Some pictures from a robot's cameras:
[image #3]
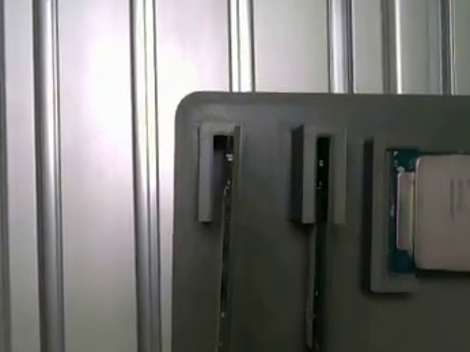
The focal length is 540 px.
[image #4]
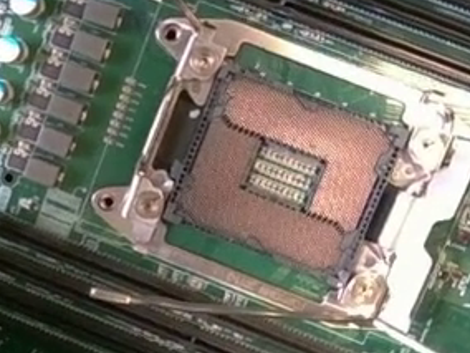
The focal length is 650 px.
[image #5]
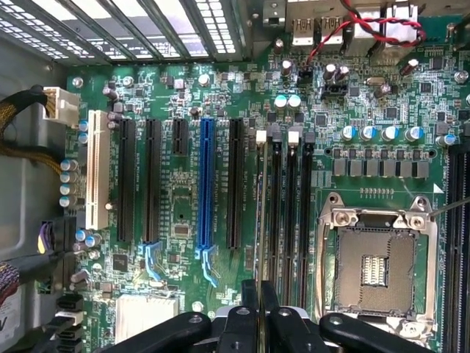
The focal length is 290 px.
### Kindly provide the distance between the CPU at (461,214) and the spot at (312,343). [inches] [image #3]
2.8 inches or so.

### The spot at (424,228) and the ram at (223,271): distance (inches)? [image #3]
3.0 inches or so.

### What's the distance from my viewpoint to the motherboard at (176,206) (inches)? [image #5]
8.4 inches.

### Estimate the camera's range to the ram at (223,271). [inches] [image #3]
That's 8.1 inches.

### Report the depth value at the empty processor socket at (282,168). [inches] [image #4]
I'd estimate 8.1 inches.

